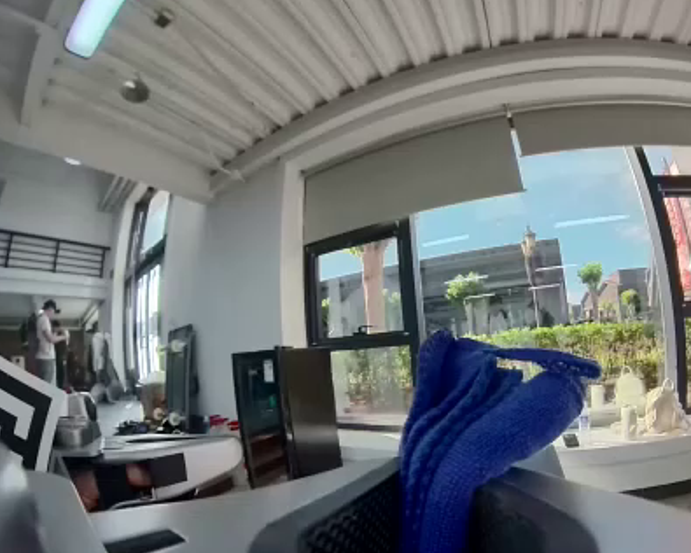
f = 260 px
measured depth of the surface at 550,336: 1.28 metres.
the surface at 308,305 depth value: 2.27 metres.
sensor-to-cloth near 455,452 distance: 0.07 metres.
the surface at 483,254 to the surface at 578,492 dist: 1.81 metres.
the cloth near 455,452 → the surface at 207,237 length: 3.30 metres.
